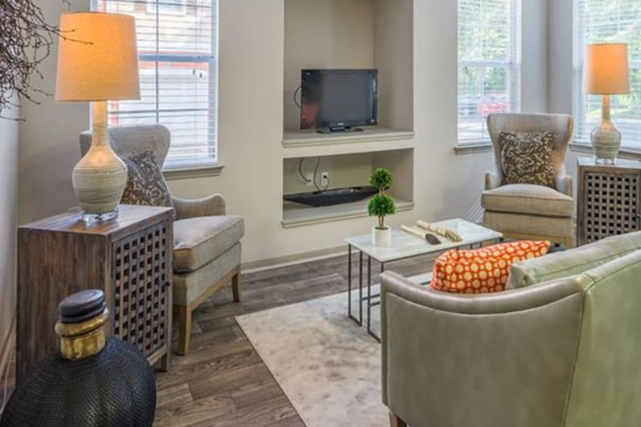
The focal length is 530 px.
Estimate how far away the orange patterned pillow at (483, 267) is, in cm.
168.0
